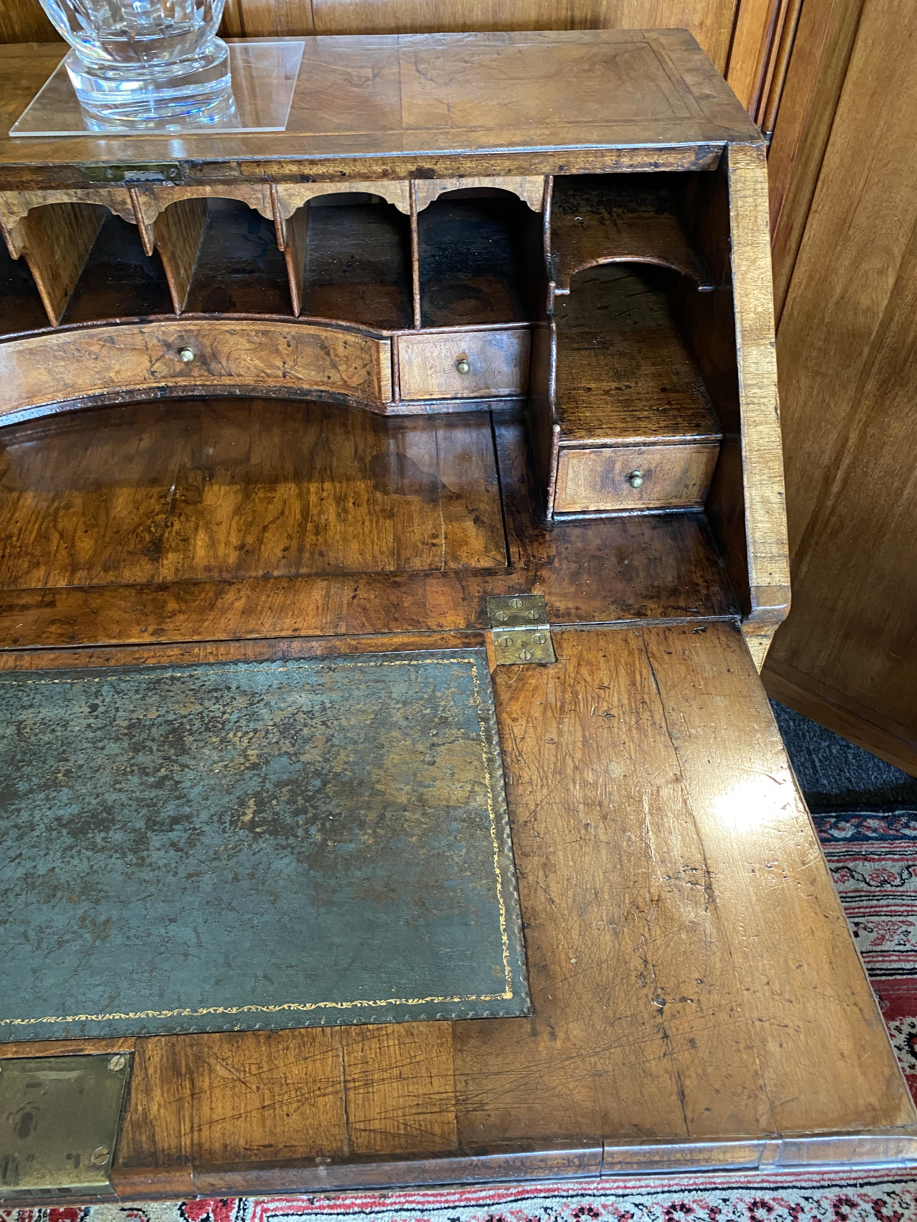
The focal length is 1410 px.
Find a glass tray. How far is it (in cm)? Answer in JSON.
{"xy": [247, 114], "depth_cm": 114.3}
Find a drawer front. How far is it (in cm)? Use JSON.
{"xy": [633, 478], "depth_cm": 119.4}
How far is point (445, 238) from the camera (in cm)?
132.1
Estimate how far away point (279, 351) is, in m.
1.257
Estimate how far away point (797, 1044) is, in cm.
90.0
